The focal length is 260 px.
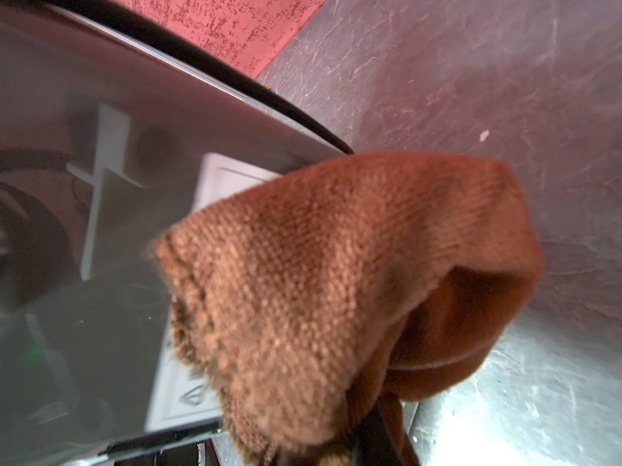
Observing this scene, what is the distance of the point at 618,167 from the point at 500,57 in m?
0.103

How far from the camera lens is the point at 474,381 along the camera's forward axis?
0.506ft

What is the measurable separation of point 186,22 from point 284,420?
2.494 feet

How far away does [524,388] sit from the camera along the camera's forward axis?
0.439 ft

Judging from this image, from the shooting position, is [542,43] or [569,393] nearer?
[569,393]

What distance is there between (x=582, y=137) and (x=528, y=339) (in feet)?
0.348

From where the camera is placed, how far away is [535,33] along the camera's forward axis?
15.5 centimetres

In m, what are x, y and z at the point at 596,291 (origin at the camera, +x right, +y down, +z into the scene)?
(0.138, 0.026, 0.117)

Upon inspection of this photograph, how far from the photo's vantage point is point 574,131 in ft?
0.434

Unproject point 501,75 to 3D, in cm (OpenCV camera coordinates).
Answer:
(13.1, -10.1, 16.9)

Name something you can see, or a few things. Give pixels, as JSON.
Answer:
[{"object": "brown towelling cloth", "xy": [345, 282]}]

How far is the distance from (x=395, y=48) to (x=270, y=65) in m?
0.416

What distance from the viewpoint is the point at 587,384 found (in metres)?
0.115

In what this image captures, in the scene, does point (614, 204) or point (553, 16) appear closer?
point (614, 204)

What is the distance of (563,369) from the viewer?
122mm

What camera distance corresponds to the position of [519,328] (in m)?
0.140

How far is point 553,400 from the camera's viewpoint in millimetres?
123

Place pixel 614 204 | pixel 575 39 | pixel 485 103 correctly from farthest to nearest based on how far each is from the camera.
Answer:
pixel 485 103
pixel 575 39
pixel 614 204
